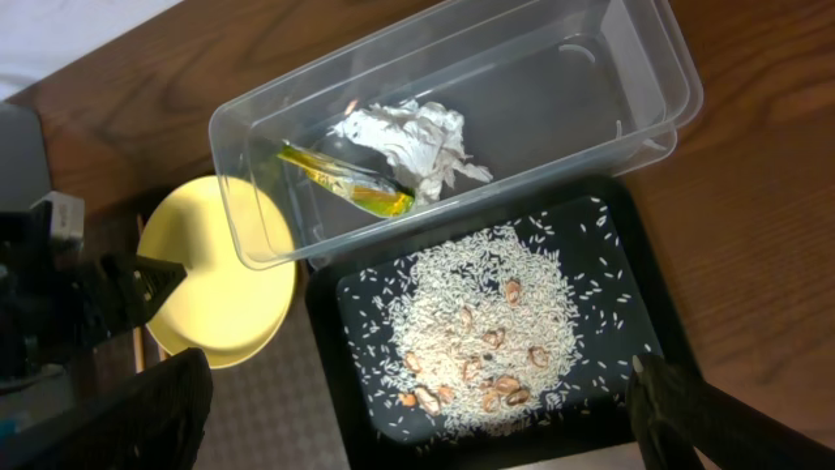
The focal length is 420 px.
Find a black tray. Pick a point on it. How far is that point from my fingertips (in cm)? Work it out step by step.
Where the fingertips would meet: at (412, 388), depth: about 9.5 cm
Black tray: at (566, 206), depth: about 34.7 cm
Forward = object depth - fingertip depth = 34.7 - 9.5 = 25.2 cm
Right of the fingertips: about 12.6 cm
Down from the fingertips: about -5.6 cm
Total distance = sqrt(forward^2 + right^2 + down^2) = sqrt(25.2^2 + 12.6^2 + (-5.6)^2) = 28.7 cm
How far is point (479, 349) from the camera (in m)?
0.36
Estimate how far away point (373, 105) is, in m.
0.38
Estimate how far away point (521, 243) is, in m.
0.35
